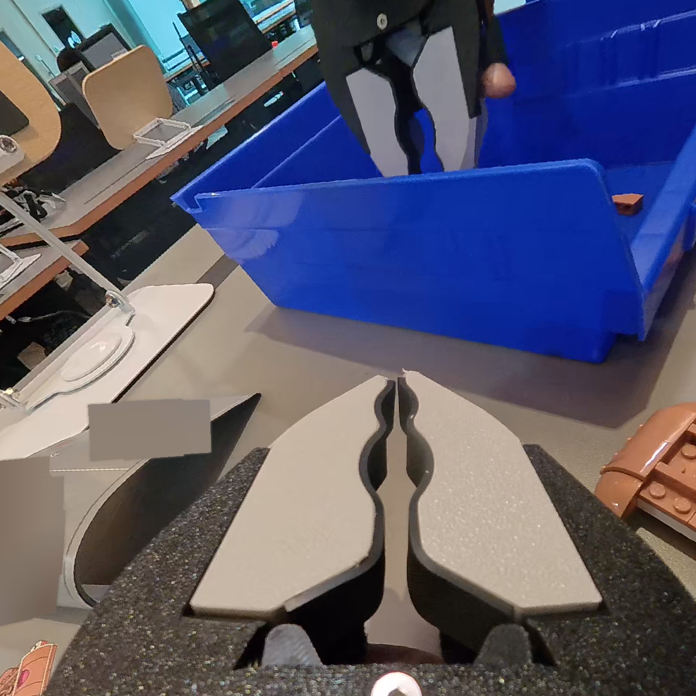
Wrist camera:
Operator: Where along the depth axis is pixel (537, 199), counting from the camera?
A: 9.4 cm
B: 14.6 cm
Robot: B
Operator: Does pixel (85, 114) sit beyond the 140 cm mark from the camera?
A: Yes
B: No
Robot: A
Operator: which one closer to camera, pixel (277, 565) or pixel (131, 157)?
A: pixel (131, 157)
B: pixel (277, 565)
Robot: B
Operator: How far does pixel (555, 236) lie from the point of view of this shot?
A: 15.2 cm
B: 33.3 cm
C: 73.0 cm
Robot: A
